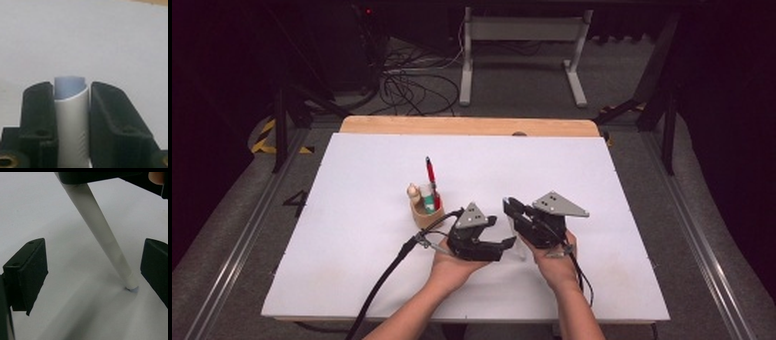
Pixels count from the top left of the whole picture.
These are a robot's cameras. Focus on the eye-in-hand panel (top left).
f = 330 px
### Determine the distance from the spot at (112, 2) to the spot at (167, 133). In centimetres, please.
22.2 centimetres.

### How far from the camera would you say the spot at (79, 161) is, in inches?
3.6 inches.

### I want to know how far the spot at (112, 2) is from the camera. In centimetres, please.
41.6 centimetres.

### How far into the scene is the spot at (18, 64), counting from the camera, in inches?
12.4 inches.

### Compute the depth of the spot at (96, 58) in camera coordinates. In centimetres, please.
31.9 centimetres.

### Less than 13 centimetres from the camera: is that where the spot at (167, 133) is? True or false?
False.

